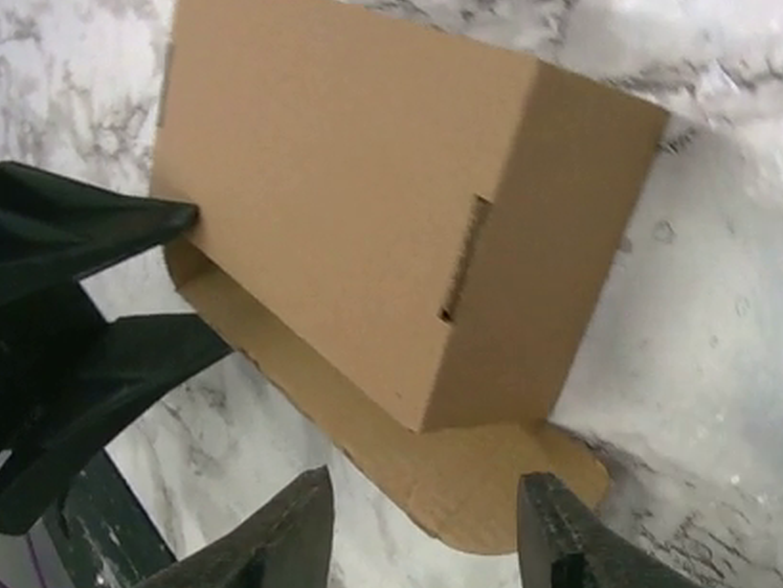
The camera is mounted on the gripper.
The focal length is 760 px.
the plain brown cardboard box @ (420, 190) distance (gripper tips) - 7 cm.
